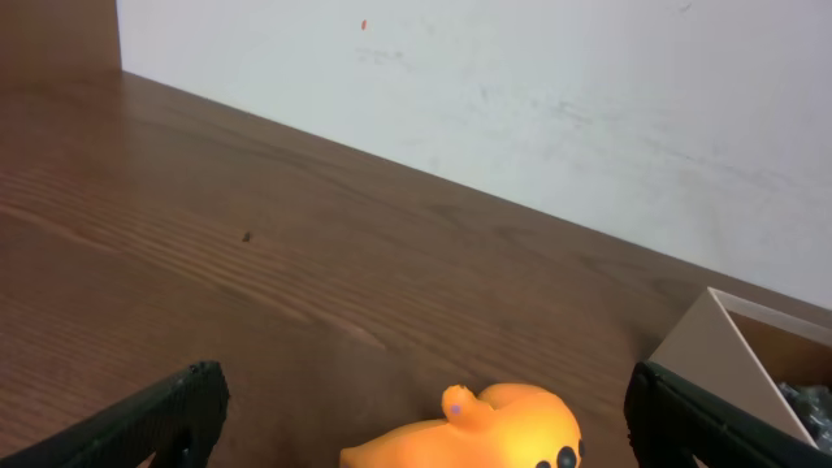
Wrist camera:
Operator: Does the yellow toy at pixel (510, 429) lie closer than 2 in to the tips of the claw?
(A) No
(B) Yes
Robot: (A) No
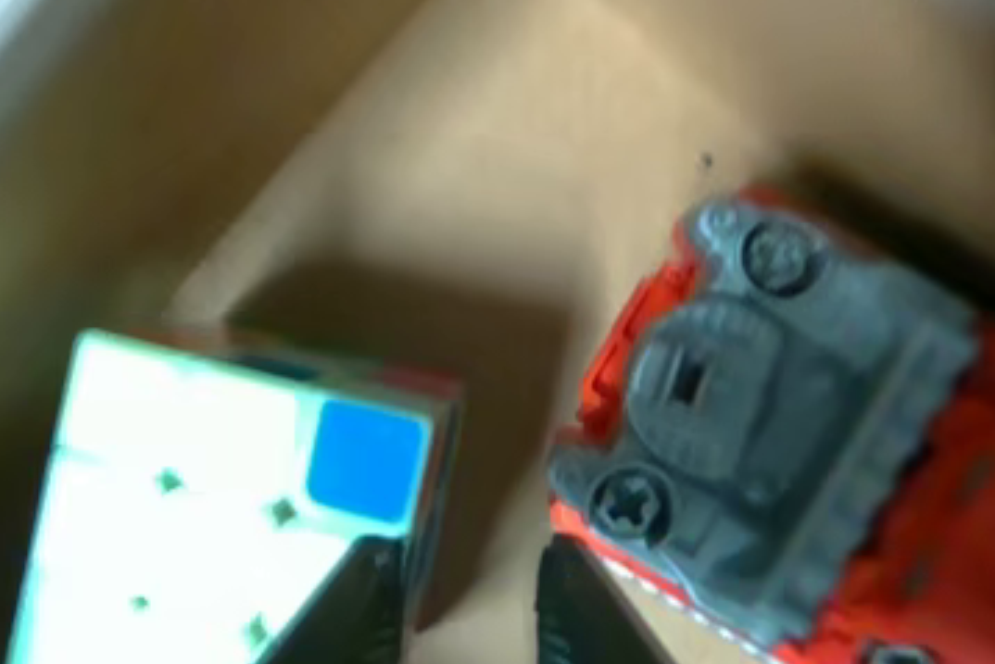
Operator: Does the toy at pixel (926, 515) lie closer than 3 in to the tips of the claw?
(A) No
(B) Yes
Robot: (B) Yes
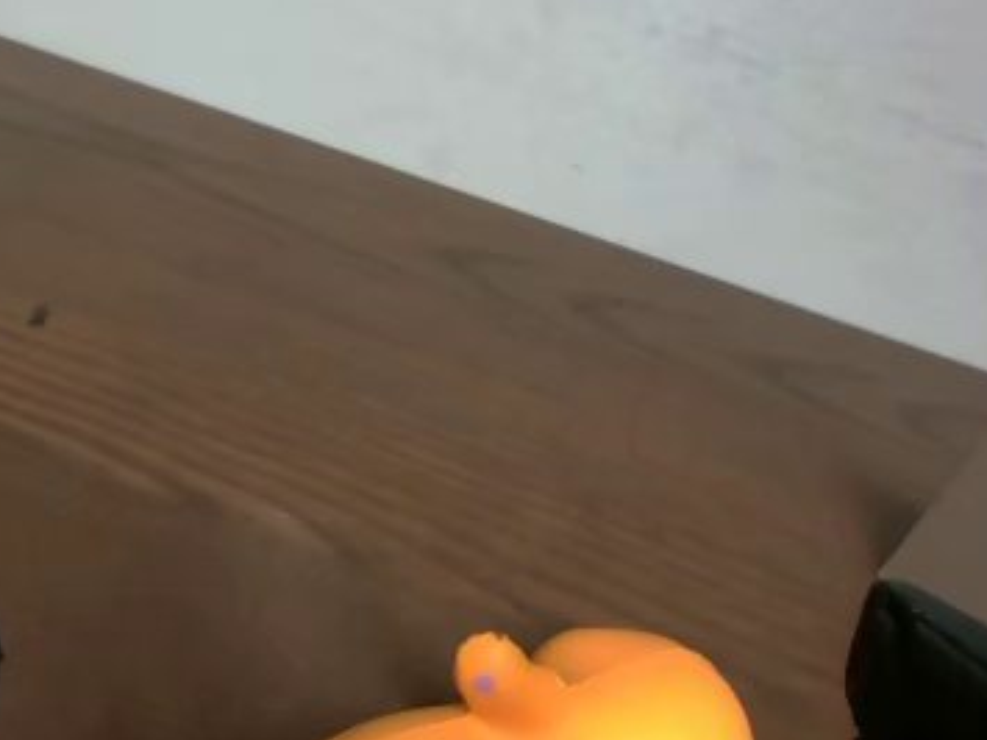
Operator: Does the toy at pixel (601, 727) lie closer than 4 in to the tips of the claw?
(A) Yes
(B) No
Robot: (B) No
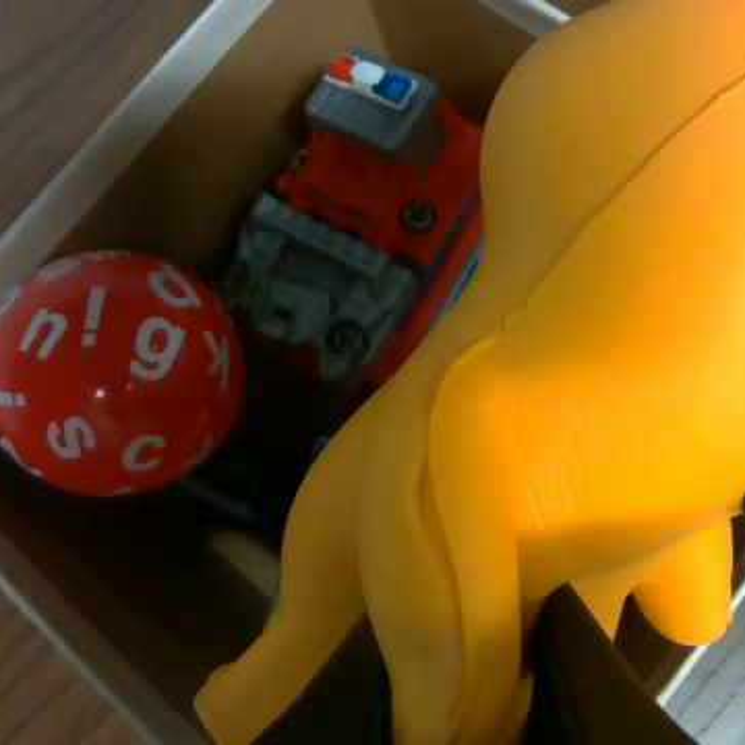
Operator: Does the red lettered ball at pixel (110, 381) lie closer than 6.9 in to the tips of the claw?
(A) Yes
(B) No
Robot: (A) Yes
